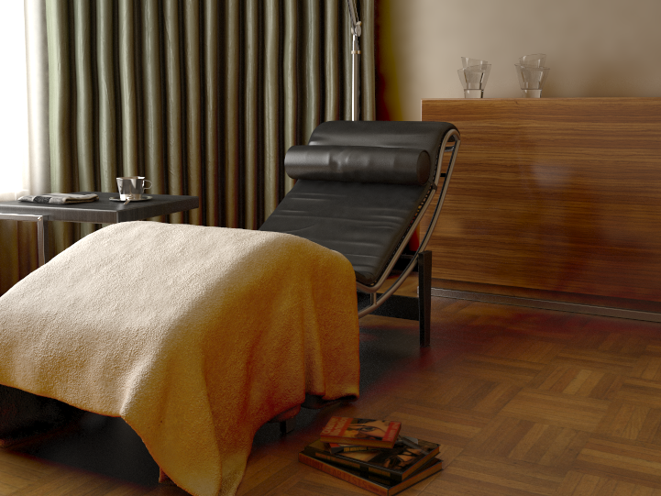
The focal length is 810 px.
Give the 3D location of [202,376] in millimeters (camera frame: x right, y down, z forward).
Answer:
(-276, 275, 1783)

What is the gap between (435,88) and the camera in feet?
13.2

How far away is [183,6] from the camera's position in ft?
12.1

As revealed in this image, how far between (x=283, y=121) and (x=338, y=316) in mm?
1844

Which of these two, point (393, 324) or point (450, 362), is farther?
point (393, 324)

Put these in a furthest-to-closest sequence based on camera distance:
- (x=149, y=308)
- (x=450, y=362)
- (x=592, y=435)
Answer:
(x=450, y=362), (x=592, y=435), (x=149, y=308)

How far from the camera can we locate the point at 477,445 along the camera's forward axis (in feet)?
6.75

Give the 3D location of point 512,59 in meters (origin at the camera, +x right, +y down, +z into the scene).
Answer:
(0.87, -0.90, 3.80)

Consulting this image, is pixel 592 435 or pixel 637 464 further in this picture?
pixel 592 435

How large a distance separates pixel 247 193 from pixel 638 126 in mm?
1827

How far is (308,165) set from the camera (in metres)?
3.04

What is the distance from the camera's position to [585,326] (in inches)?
125

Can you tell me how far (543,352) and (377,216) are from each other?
29.4 inches

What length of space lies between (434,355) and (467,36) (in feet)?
5.92

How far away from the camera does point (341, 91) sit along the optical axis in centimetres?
397

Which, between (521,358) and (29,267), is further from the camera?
(29,267)

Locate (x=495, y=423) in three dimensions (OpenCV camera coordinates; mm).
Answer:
(444, 469, 2198)

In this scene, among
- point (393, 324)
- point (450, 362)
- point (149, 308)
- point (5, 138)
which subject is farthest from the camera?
point (5, 138)

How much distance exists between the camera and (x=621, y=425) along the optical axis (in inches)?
85.5

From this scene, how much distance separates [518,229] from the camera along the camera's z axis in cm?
346

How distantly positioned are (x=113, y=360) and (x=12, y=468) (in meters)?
0.42

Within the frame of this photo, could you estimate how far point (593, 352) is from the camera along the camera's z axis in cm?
283

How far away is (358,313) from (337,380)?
0.85ft
